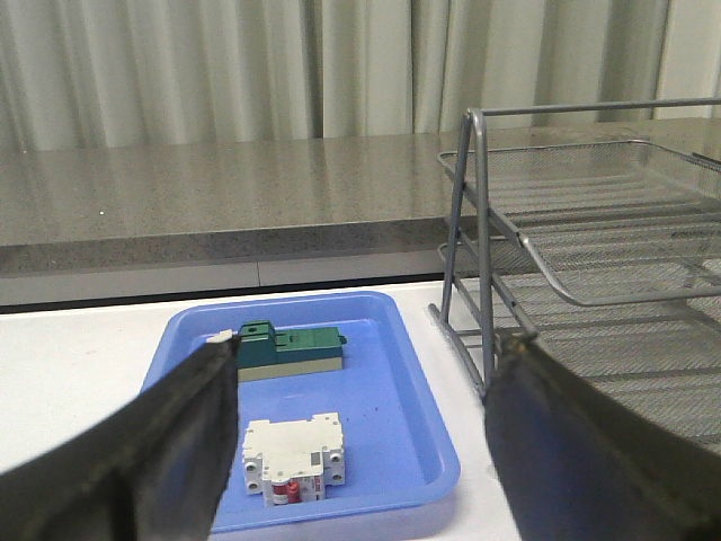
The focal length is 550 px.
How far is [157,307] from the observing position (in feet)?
2.352

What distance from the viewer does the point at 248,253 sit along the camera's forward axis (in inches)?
28.49

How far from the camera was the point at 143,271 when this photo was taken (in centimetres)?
72.0

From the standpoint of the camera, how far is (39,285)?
2.348 ft

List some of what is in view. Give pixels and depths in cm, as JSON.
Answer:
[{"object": "green block", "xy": [286, 347], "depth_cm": 55.7}, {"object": "flat blue tray", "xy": [421, 395], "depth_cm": 49.2}, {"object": "rack", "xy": [587, 225], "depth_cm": 53.1}, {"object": "white boxy component", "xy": [292, 454], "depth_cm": 42.0}]

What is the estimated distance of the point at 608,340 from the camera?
57.9 centimetres

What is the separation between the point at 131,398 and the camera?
0.262 ft

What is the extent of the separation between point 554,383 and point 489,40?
1262 mm

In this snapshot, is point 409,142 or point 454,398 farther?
point 409,142

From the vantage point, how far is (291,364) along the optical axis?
22.05 inches

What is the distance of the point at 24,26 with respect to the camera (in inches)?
42.80

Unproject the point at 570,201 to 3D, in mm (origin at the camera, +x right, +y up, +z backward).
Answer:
(216, 48, -575)

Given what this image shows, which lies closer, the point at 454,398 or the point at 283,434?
the point at 283,434

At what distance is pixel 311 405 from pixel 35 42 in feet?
3.290

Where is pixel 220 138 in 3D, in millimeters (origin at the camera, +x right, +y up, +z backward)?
(-305, 238, -1207)

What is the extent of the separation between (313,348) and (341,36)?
79.9 centimetres

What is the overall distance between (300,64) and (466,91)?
1.224 feet

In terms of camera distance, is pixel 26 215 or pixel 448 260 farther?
pixel 26 215
